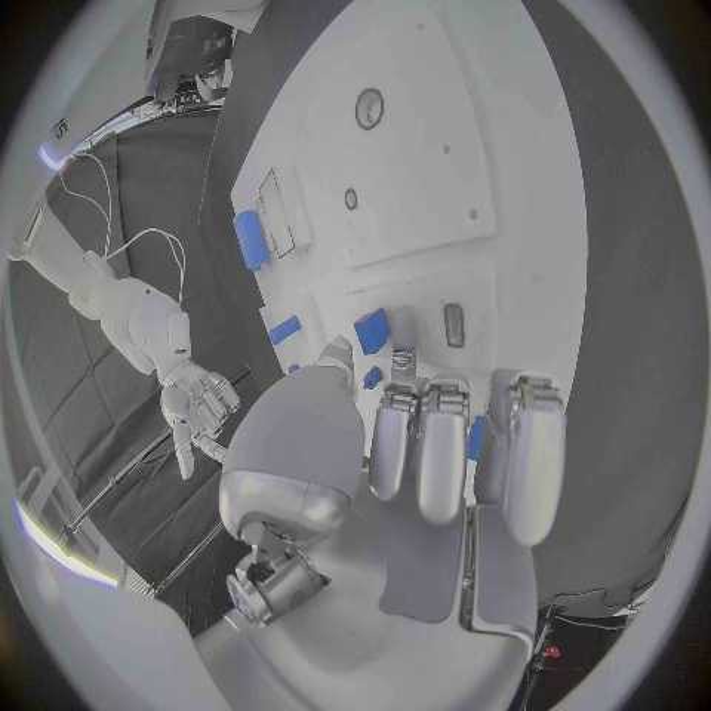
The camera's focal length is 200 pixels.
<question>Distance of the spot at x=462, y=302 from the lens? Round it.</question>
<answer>The distance between the lens and the spot at x=462, y=302 is 10 centimetres.</answer>
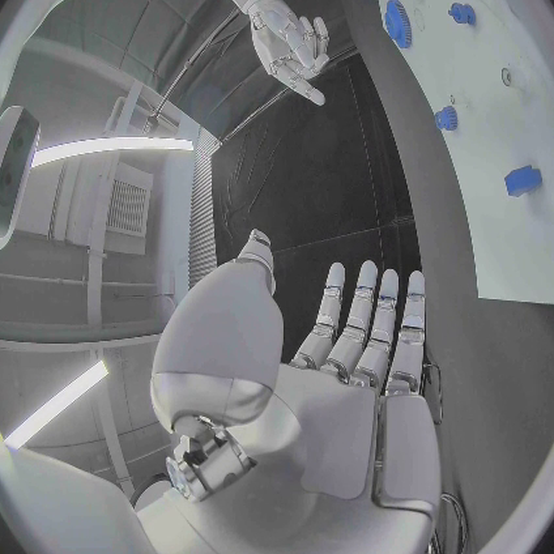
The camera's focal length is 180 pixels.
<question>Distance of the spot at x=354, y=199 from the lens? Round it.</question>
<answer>The distance between the lens and the spot at x=354, y=199 is 71 centimetres.</answer>
